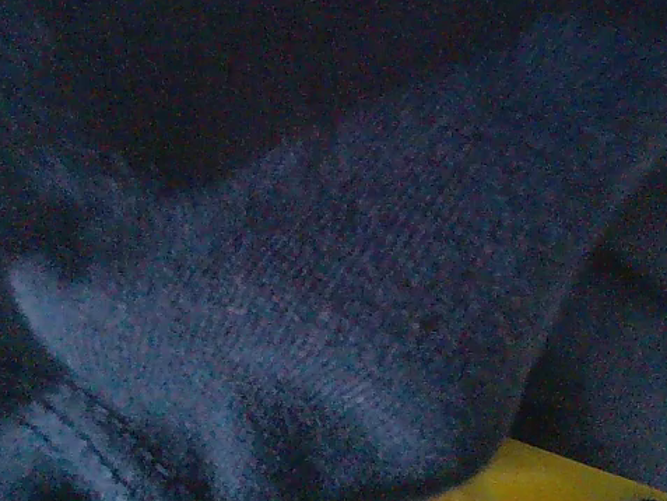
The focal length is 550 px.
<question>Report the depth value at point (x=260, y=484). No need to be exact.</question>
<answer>Somewhere near 3 inches.</answer>
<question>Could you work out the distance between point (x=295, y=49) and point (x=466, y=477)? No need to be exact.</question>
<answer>I'd say 2 inches.</answer>
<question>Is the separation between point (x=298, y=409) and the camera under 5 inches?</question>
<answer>Yes.</answer>
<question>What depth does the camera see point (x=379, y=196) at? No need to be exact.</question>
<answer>3 inches from the camera.</answer>
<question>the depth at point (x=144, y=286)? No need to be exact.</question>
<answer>The depth is 3 inches.</answer>
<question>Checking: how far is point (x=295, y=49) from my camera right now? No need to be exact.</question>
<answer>Looks like 3 inches.</answer>
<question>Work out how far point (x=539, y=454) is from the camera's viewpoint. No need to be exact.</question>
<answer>Looks like 3 inches.</answer>
